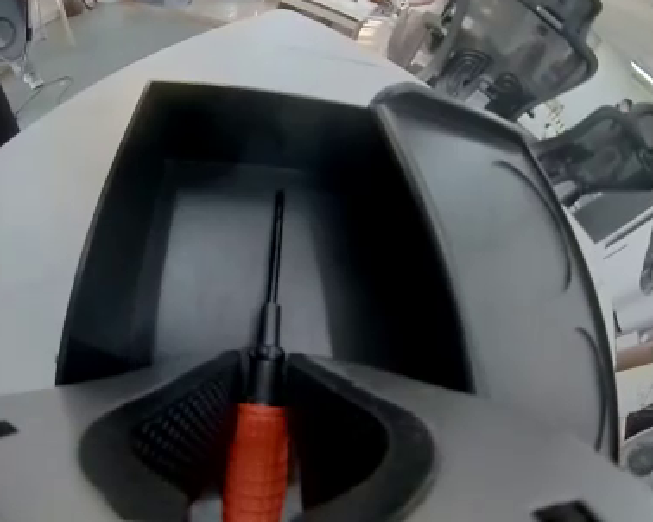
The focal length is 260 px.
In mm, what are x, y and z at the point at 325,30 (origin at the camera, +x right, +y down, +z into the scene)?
(15, -324, 289)

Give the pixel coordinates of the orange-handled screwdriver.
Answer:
(256, 462)

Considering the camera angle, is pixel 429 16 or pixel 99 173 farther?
pixel 429 16

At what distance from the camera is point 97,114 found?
120 mm

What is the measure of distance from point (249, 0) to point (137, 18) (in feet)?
4.67

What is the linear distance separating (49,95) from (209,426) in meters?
1.82

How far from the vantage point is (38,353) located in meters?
0.07

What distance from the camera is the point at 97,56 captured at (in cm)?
93.9

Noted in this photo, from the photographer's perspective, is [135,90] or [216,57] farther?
[216,57]

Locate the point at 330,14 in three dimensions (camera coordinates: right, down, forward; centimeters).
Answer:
(10.8, -151.2, 121.8)

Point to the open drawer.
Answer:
[204,275]

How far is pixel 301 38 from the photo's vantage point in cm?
25.7

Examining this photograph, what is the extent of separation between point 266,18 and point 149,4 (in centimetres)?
273.5

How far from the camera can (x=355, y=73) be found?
265 millimetres

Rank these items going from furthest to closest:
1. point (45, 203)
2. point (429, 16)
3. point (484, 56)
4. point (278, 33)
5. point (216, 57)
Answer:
point (429, 16), point (484, 56), point (278, 33), point (216, 57), point (45, 203)

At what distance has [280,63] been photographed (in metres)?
0.22

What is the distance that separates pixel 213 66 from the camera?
0.603ft

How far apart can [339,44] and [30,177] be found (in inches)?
14.76

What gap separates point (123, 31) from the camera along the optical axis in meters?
1.09
